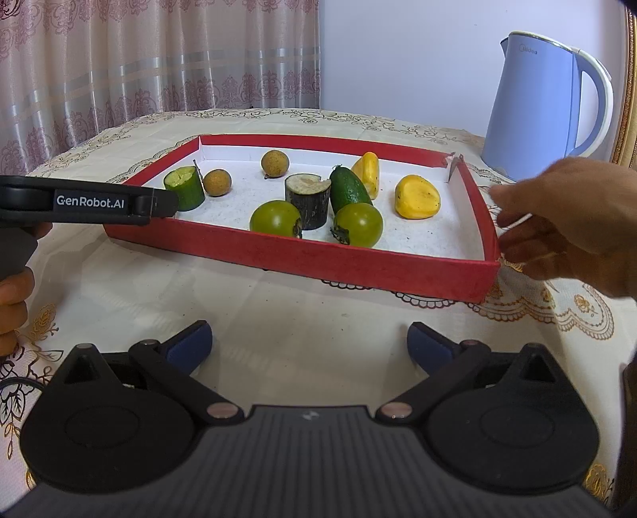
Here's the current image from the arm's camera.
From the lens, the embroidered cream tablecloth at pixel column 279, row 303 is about 6.8 in away.
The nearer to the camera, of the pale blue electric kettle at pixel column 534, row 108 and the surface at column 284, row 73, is the pale blue electric kettle at pixel column 534, row 108.
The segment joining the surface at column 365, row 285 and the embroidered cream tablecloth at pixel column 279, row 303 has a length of 2.1 in.
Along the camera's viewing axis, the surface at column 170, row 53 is 30.4 in out.
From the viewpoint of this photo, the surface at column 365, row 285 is 7.0 in away.
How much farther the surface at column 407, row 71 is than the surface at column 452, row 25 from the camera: 8.5 in.
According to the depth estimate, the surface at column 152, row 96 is 30.9 in from the camera.
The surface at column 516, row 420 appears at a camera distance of 1.7 in.
